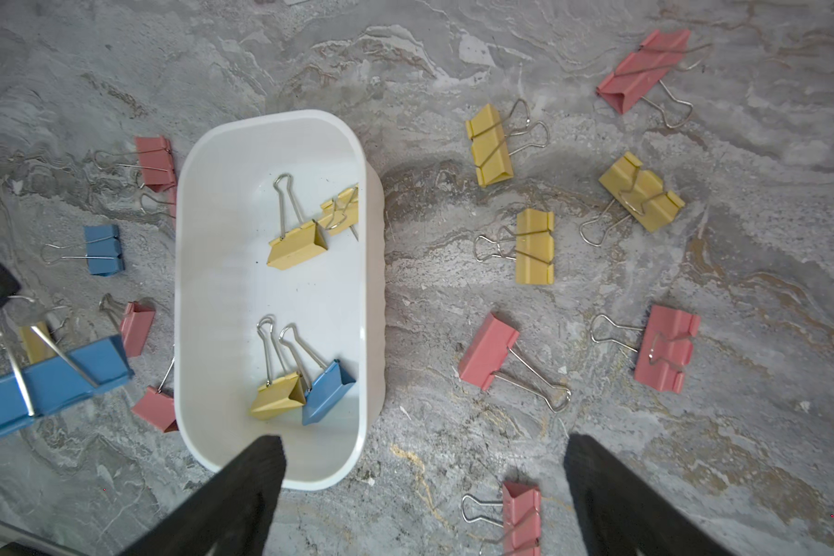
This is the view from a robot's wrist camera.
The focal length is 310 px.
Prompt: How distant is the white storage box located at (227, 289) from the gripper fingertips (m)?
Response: 0.261 m

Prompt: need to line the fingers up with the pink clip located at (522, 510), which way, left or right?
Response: Right

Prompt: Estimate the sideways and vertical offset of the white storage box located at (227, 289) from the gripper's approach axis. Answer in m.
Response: Left 0.182 m / down 0.049 m

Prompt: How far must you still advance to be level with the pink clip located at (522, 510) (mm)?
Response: 68 mm

